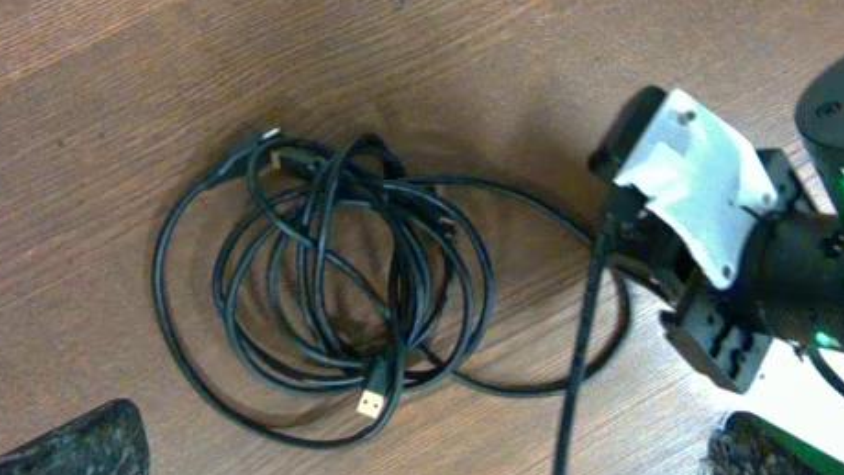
<question>coil visible? Return a boolean.</question>
<answer>true</answer>
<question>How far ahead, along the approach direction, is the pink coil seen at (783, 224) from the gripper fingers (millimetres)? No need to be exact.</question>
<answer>not visible</answer>
<question>Check the distance from my fingertips to the small plug seen at (375, 397). Answer in millimetres. No need to be exact.</question>
<answer>253 millimetres</answer>
